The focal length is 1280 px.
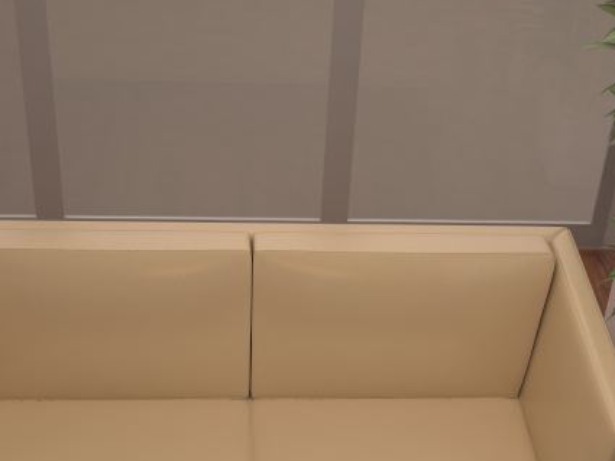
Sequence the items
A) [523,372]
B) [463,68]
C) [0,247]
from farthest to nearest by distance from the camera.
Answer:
[463,68] → [523,372] → [0,247]

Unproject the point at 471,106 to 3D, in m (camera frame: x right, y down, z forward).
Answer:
(0.57, -0.43, 4.47)

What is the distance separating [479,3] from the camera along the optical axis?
4246 millimetres

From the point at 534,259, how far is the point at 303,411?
74cm

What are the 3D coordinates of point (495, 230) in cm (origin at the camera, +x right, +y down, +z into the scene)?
(52, 0, 350)

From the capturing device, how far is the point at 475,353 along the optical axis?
3440 mm

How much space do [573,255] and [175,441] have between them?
3.84 ft

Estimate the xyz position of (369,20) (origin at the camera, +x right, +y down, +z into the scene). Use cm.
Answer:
(21, -69, 426)

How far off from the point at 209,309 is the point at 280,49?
127 centimetres

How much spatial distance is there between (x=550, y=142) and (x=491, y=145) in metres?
0.21

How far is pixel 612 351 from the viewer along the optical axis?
122 inches

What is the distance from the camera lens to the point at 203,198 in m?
4.62

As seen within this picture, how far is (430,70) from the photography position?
4376mm

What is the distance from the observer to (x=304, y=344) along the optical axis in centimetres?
340

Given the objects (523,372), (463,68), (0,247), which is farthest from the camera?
(463,68)

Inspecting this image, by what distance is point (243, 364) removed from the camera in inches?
135

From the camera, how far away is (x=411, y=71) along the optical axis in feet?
14.4

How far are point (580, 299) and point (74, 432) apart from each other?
1356 millimetres

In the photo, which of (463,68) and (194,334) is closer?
(194,334)

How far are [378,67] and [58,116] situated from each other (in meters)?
1.10

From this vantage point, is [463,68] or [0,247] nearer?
[0,247]

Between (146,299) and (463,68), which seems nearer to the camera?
(146,299)

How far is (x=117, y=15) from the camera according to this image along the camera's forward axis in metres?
4.21
